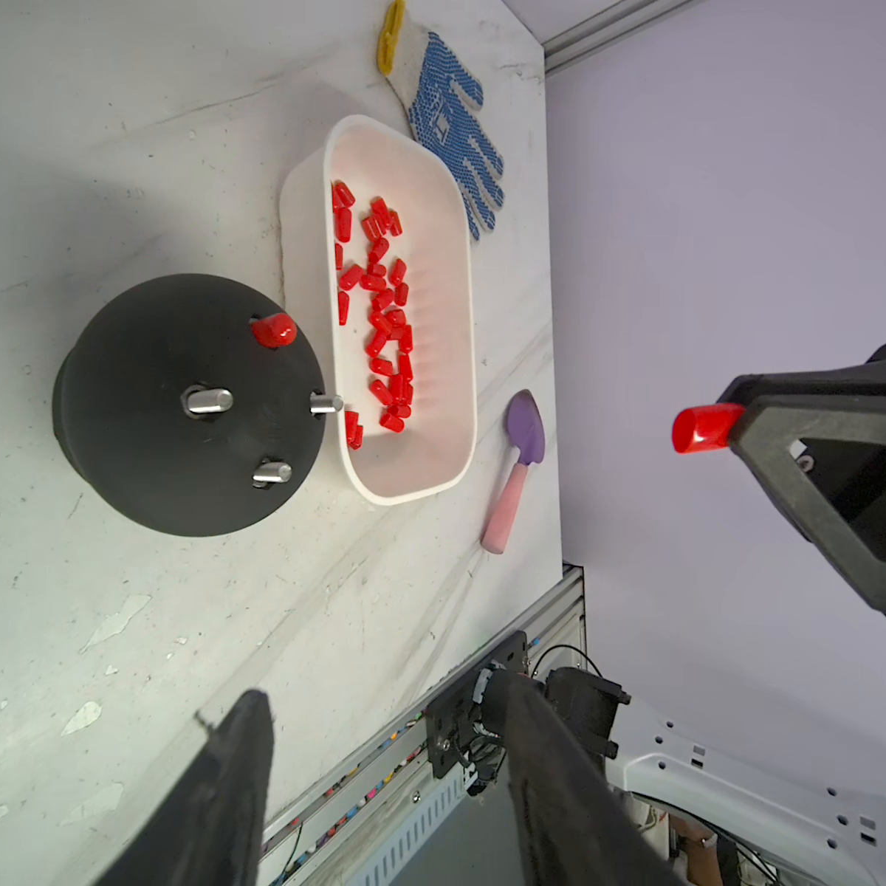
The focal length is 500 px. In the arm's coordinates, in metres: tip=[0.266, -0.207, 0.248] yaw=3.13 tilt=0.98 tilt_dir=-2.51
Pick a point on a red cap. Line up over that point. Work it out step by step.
Red cap: at (273, 330)
Where the gripper would land: (38, 564)
Error right in the picture ≈ 0.045 m
Error up in the picture ≈ 0.098 m
Picture right, in the arm's axes = (cos(yaw), sin(yaw)) = (cos(3.13), sin(3.13)) = (-1.000, 0.012)
Picture up, in the arm's axes = (-sin(yaw), cos(yaw)) = (-0.012, -1.000)
Move = error right * picture right + error up * picture up = 0.045 * (-1.000, 0.012) + 0.098 * (-0.012, -1.000) = (-0.046, -0.097) m
New position = tip + move = (0.266, -0.207) + (-0.046, -0.097) = (0.220, -0.304) m
Length of the move = sqrt((-0.046)^2 + (-0.097)^2) = 0.107 m
Lined up already (within 0.02 m)? 0.107 >= 0.02, so no
